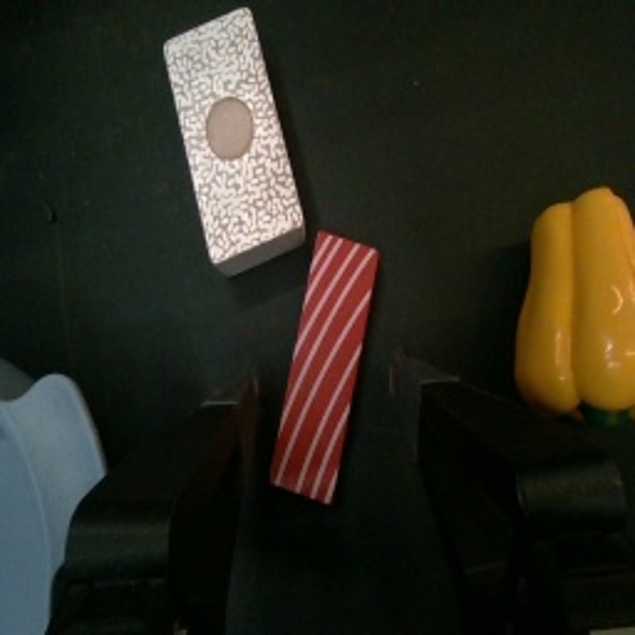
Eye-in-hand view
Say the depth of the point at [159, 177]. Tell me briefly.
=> Around 5 inches.
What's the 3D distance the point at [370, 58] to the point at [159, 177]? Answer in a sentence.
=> They're about 3 inches apart.
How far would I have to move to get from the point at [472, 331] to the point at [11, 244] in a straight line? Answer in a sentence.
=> The distance is about 6 inches.
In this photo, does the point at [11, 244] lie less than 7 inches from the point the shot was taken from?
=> yep
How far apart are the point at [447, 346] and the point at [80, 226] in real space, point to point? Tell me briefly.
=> Roughly 5 inches.
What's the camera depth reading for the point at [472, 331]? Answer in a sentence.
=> Its depth is about 4 inches.
